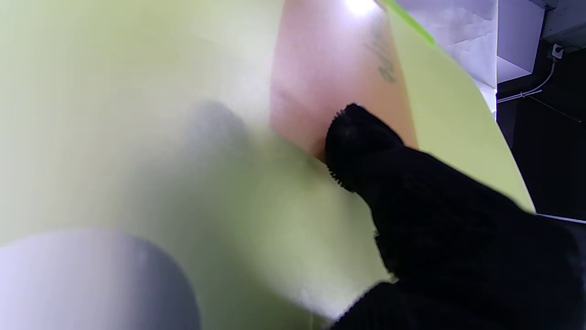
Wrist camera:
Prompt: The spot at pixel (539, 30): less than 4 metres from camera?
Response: yes

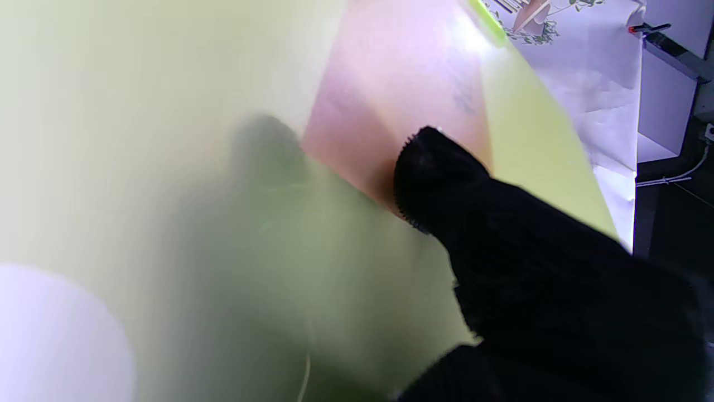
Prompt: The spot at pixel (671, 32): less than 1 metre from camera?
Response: no

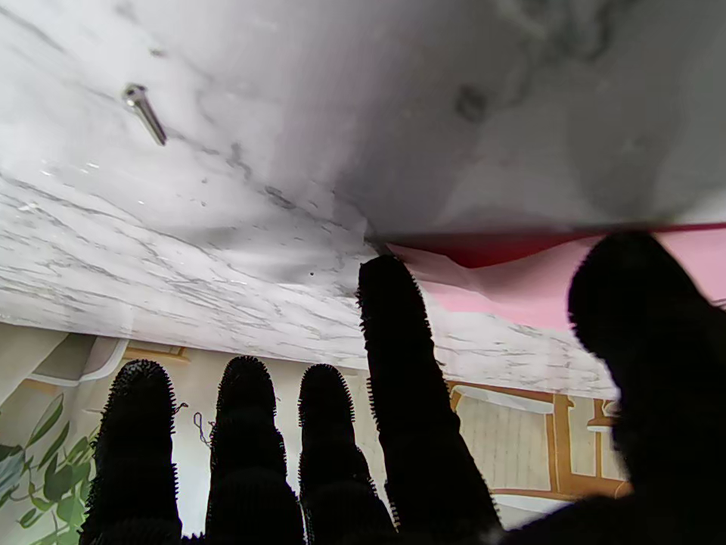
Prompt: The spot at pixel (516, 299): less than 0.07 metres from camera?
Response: no

